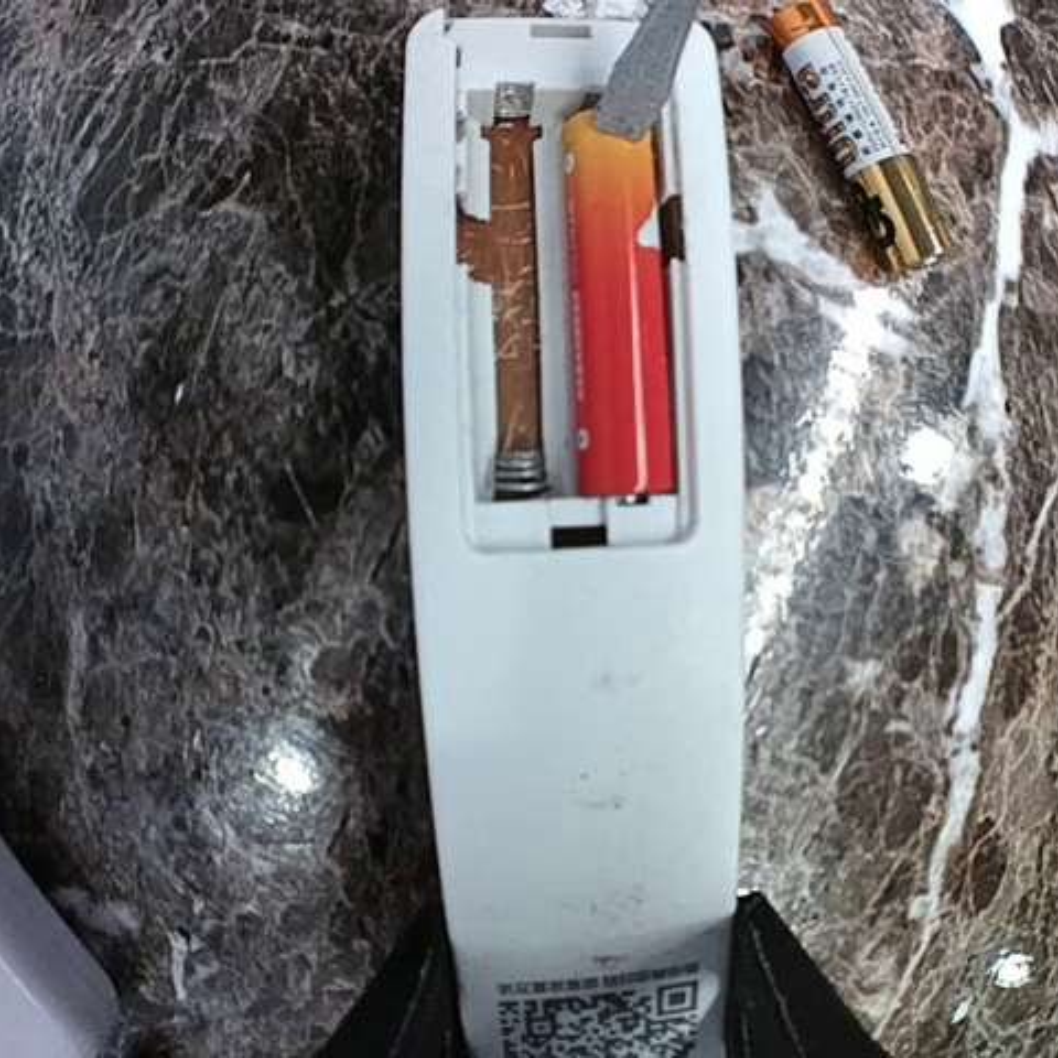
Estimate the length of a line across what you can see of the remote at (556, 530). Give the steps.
Actual size ≈ 3.4 cm
Opposite edges: (408, 534), (741, 527)
Size in the image = √((741 - 408)² + (534 - 527)²) = 333 px
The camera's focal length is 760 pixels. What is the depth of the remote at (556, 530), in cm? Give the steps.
Depth = focal length × actual size / size in the image = 760 × 3.4 / 333 = 7.8 cm
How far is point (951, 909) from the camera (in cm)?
10.9
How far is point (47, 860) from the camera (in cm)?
9.1
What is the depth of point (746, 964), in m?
0.078
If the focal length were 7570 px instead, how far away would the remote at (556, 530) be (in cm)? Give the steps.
Depth = focal length × actual size / size in the image = 7570 × 3.4 / 333 = 77.3 cm
